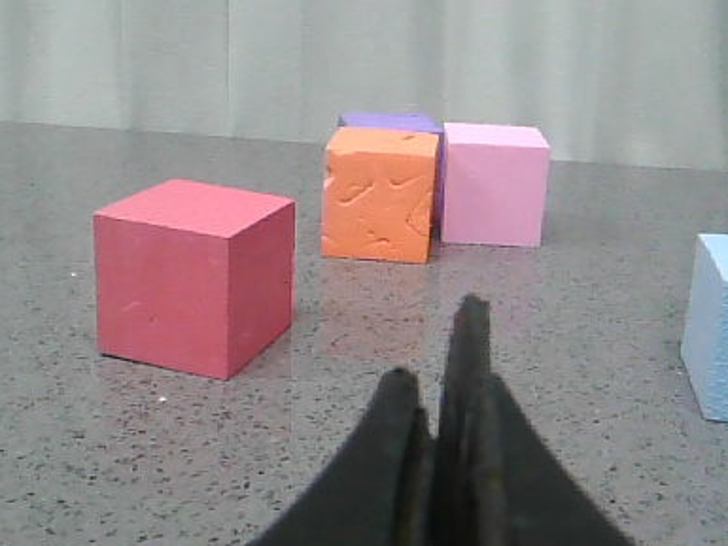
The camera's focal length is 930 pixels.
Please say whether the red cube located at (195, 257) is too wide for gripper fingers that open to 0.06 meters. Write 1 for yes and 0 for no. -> 1
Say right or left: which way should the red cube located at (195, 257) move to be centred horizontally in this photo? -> right
